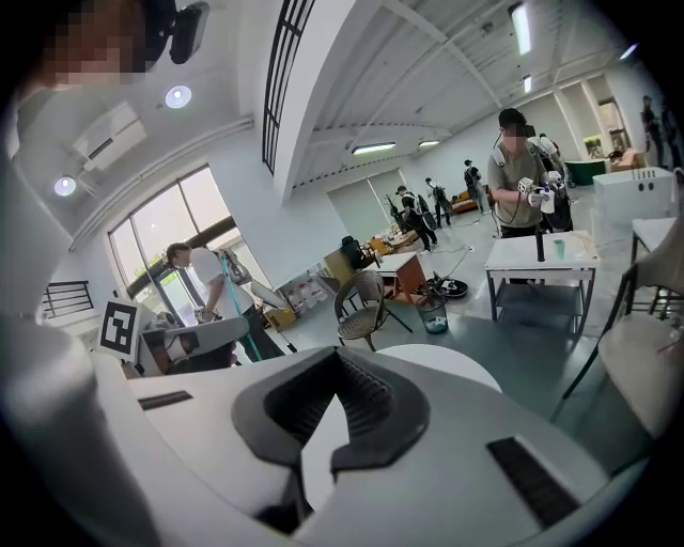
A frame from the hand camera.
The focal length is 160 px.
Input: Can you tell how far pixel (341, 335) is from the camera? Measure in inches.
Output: about 47 in
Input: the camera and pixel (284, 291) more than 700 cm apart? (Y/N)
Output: N
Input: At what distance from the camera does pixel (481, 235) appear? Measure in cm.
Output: about 270 cm
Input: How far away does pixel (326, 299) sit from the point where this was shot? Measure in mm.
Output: about 3525 mm
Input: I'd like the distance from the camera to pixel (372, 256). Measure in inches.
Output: about 164 in
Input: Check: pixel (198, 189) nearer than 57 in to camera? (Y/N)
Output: N
